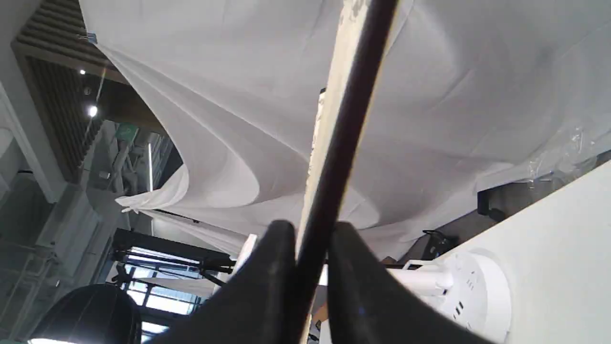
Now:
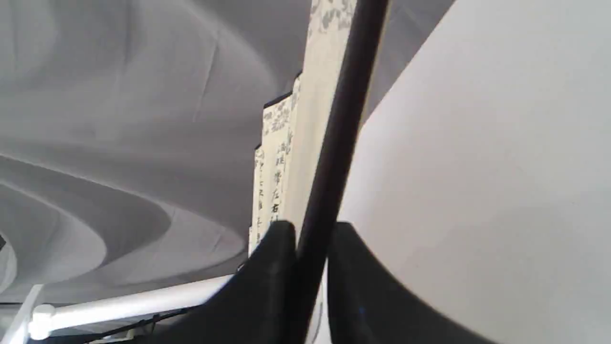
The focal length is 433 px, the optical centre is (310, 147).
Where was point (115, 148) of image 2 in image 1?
[287, 104]
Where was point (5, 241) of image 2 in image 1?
[182, 162]
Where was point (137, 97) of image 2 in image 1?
[317, 60]
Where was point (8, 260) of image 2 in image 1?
[182, 178]
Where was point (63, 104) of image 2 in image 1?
[254, 57]
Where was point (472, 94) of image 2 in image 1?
out of view
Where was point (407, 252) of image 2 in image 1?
out of view
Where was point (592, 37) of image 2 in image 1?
out of view
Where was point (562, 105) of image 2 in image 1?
out of view
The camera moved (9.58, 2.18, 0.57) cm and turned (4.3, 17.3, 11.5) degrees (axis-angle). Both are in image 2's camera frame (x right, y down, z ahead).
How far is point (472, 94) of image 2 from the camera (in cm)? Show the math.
Same point in image 1: out of view, so can't triangulate
Depth by eye ≈ 35.6 cm
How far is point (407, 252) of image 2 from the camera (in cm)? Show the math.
Same point in image 1: out of view, so can't triangulate
Depth by eye ≈ 40.5 cm
